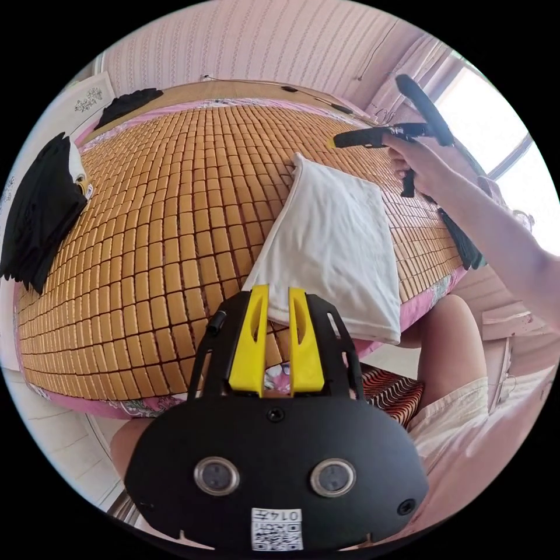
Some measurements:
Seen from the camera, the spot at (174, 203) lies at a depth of 22.0 centimeters.
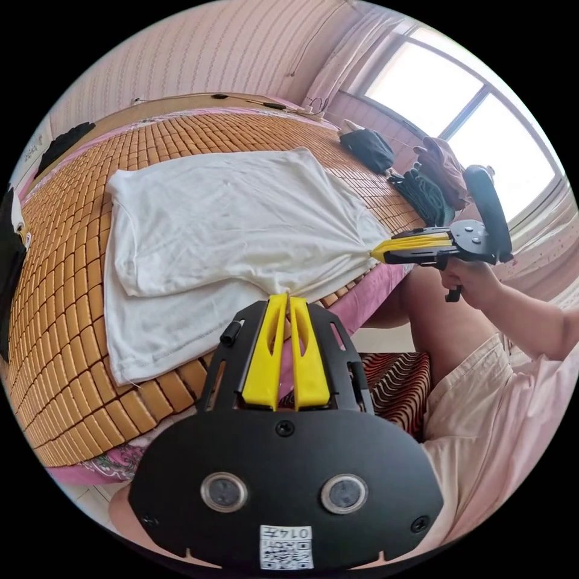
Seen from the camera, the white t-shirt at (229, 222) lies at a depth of 20.9 centimeters.
